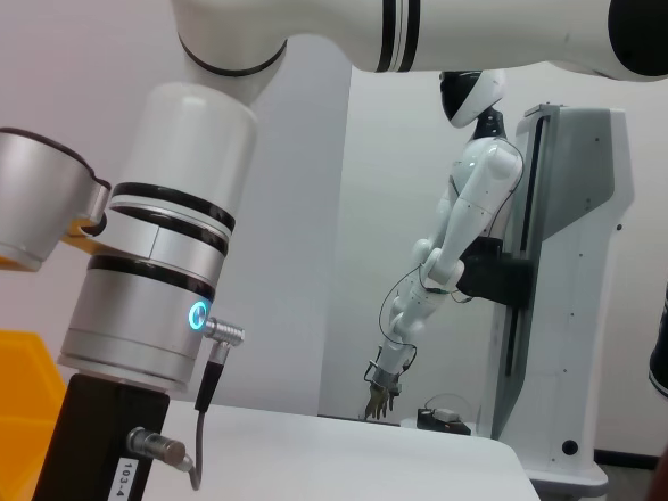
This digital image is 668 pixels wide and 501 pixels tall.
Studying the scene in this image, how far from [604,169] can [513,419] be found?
0.72 metres

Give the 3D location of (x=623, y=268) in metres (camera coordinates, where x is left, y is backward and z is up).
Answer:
(-1.092, -2.635, -0.067)

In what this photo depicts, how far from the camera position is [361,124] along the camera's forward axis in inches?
99.17

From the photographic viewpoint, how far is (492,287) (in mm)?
1893

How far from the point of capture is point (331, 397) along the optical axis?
263.2 centimetres

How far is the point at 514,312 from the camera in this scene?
1914 mm

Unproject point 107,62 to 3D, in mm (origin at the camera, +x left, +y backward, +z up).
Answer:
(242, -749, 202)

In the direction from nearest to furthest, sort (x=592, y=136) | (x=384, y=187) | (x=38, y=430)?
(x=38, y=430)
(x=592, y=136)
(x=384, y=187)

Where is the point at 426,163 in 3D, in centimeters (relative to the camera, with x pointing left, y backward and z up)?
(-33.8, -254.2, 32.0)

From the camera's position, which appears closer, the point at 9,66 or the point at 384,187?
the point at 9,66

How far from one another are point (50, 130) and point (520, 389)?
1504 mm

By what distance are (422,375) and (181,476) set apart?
7.011ft

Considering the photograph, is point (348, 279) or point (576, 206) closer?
point (576, 206)

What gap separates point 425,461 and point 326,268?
9.43 inches

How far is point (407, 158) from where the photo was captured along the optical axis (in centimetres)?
253.9

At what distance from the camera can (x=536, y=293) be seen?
1884mm

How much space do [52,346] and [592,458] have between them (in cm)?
162.2

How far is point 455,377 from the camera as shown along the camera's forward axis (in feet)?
8.60

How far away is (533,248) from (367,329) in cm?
87.5

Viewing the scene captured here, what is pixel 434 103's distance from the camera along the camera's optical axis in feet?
8.26

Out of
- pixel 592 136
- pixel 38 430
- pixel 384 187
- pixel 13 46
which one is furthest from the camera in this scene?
pixel 384 187

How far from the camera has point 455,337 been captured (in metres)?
2.61

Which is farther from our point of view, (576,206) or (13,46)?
(576,206)
